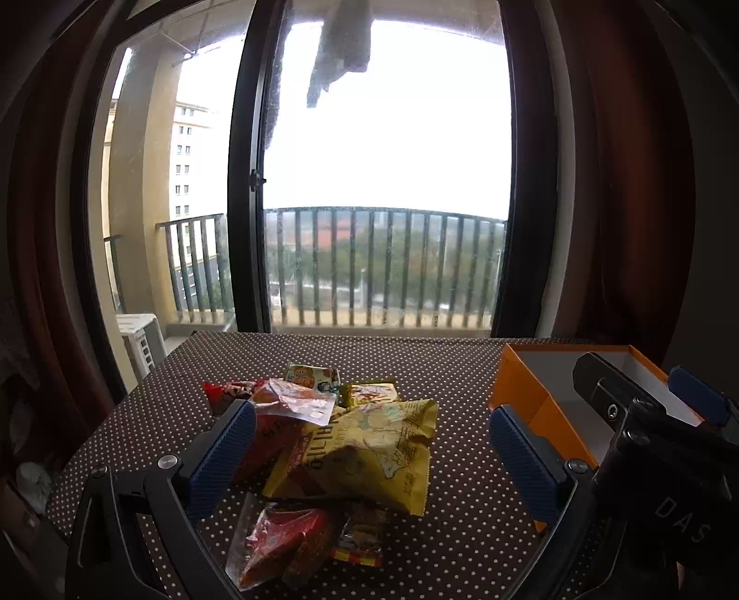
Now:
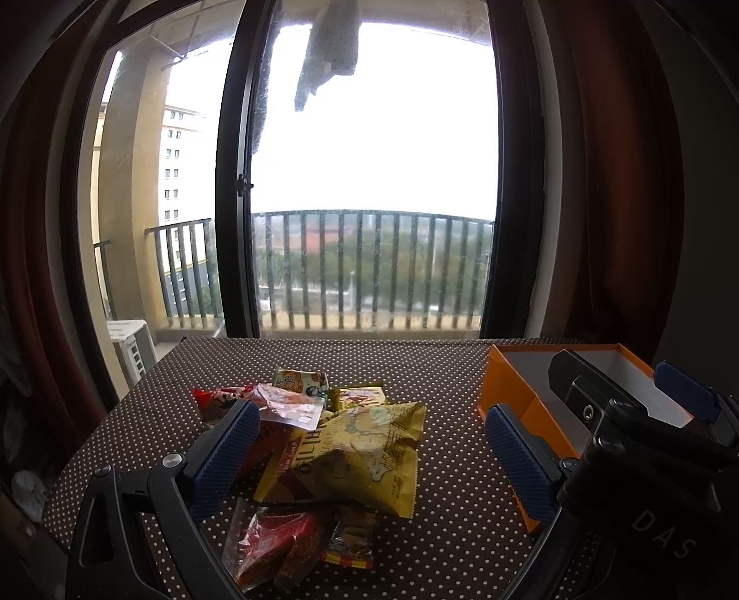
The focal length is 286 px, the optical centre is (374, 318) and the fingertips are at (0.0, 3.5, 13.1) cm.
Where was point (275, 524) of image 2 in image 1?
[284, 520]
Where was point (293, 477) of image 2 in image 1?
[304, 473]
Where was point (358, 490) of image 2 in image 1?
[370, 487]
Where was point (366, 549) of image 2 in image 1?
[375, 547]
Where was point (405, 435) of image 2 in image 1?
[417, 432]
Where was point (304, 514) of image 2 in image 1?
[314, 511]
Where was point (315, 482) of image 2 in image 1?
[326, 478]
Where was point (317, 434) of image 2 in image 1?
[329, 429]
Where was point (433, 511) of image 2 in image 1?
[443, 509]
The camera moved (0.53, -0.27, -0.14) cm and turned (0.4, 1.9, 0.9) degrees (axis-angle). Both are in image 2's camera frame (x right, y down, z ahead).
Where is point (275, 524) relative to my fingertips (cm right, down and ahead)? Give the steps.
In image 1: (284, 520)
Lens distortion: too large to triangulate
Estimated depth ≈ 20.5 cm
Right of the camera ≈ -9.3 cm
Down from the camera ≈ 19.4 cm
Offset = (right, down, depth) - fingertips = (-9.3, 19.4, 20.5) - (0.0, 3.5, 13.1) = (-9.3, 15.9, 7.4) cm
Between the fingers? no
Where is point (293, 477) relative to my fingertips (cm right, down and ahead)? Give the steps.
In image 1: (304, 473)
Lens distortion: too large to triangulate
Estimated depth ≈ 23.3 cm
Right of the camera ≈ -7.7 cm
Down from the camera ≈ 15.1 cm
Offset = (right, down, depth) - fingertips = (-7.7, 15.1, 23.3) - (0.0, 3.5, 13.1) = (-7.7, 11.6, 10.2) cm
Between the fingers? no
